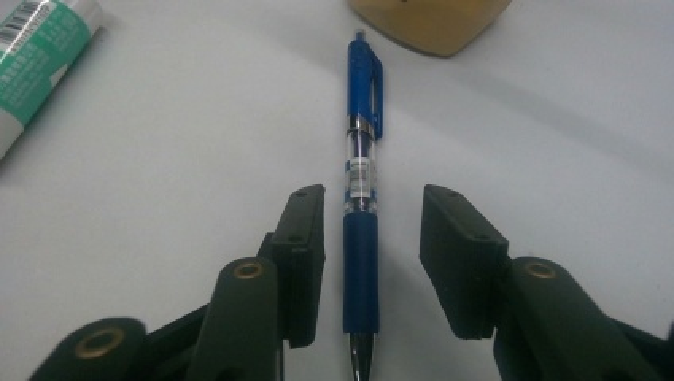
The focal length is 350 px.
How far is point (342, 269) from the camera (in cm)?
12.0
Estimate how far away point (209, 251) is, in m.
0.124
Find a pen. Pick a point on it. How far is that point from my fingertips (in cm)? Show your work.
Where the fingertips would meet: pixel (365, 217), depth ≈ 11.2 cm
Pen: pixel (363, 132), depth ≈ 13.6 cm
Ahead = object depth - fingertip depth = 13.6 - 11.2 = 2.4 cm
Right of the fingertips ≈ 0.1 cm
Down from the fingertips ≈ -3.2 cm
Straight-line distance = √(ahead² + right² + down²) = √(2.4² + 0.1² + (-3.2)²) = 4.0 cm
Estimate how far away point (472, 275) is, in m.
0.072
